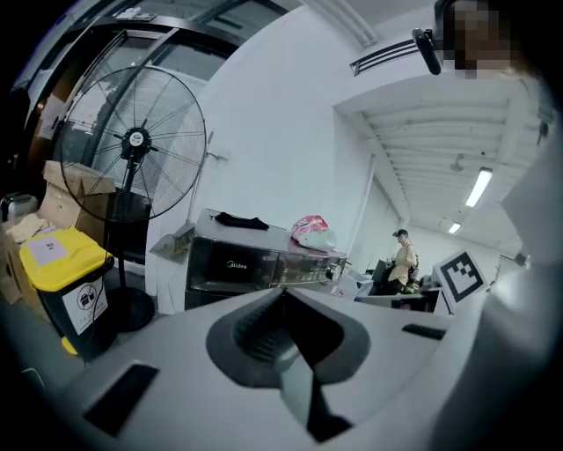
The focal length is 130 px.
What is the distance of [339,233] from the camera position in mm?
1702

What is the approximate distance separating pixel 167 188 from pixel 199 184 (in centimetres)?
21.1

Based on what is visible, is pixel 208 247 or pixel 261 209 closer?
pixel 208 247

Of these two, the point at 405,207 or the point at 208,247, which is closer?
the point at 208,247

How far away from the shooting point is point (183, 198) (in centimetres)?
75.6

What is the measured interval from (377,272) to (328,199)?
185.0cm

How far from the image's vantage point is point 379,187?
235.1 cm

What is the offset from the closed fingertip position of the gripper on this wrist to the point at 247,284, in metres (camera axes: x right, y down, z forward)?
(-0.097, 0.100, 0.209)

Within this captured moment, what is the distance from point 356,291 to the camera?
1.268 meters

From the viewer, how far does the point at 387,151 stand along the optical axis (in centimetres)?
176.7

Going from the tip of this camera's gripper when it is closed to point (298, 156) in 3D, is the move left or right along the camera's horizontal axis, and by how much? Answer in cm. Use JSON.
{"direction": "right", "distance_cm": 14.2}

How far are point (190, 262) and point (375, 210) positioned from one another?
3056mm

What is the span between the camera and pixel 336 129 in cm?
129.4

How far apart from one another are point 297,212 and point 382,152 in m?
1.986

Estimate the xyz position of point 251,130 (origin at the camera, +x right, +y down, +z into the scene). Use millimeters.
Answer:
(-238, -724, 880)

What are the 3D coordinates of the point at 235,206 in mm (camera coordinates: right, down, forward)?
(-354, -142, 966)

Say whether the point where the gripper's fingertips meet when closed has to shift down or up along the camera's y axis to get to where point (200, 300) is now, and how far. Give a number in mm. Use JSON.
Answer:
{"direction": "down", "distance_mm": 132}

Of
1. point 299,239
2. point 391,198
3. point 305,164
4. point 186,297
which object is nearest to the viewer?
point 186,297

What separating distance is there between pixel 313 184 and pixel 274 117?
717mm

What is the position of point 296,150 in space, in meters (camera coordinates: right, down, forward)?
(0.133, -0.682, 1.109)

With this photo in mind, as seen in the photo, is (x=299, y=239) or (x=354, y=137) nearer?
(x=299, y=239)

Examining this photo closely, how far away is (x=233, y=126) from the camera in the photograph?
810mm

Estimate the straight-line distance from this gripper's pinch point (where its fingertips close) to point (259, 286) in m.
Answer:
0.263

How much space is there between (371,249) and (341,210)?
190.5 cm

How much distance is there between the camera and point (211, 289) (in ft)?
0.920

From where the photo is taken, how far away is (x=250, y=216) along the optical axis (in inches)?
40.94

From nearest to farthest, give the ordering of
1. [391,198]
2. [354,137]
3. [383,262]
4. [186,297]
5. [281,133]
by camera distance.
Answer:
[186,297], [281,133], [354,137], [383,262], [391,198]
